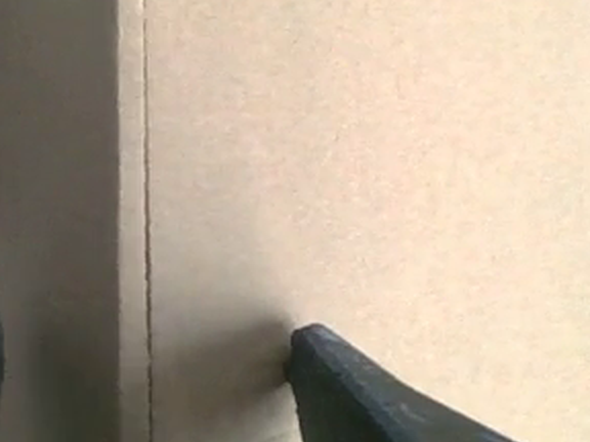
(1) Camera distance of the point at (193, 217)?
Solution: Around 14.0 cm.
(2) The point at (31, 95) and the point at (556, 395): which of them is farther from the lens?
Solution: The point at (556, 395).
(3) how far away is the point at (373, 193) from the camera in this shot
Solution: Around 17.2 cm.
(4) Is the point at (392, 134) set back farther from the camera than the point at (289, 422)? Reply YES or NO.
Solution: YES.
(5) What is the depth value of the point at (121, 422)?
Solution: Around 12.8 cm.
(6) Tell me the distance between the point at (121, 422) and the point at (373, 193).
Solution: Around 7.4 cm.
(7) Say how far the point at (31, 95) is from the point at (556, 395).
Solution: Around 14.9 cm.
